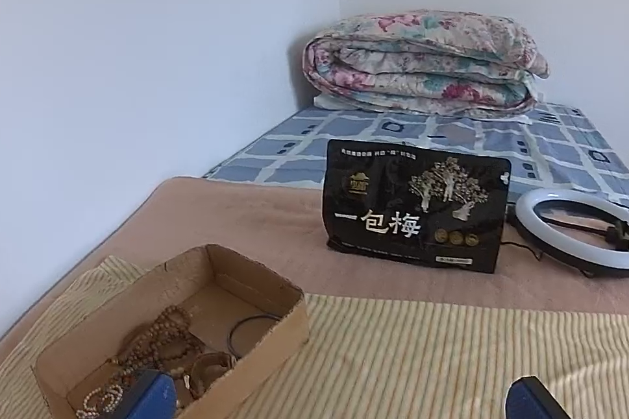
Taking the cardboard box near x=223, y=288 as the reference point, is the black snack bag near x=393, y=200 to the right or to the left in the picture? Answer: right
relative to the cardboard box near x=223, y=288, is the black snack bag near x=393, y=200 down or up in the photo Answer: up
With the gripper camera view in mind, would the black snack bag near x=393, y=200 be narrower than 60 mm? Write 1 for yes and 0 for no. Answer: 0
